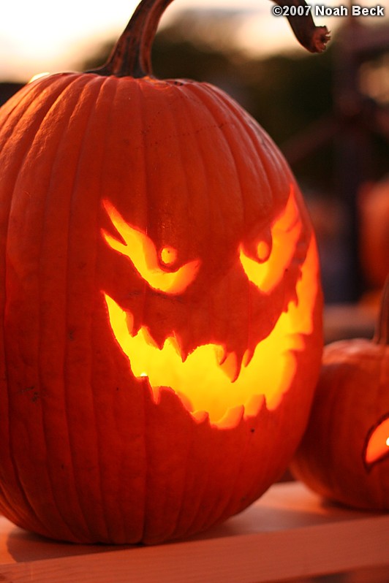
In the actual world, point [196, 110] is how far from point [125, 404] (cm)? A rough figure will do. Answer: 22
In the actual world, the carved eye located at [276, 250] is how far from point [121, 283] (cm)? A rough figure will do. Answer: 13
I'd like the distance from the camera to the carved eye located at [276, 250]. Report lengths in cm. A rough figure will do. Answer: 89
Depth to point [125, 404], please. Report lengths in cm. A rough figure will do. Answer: 84
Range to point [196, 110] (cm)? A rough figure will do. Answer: 89
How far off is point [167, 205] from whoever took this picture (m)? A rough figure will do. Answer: 0.84
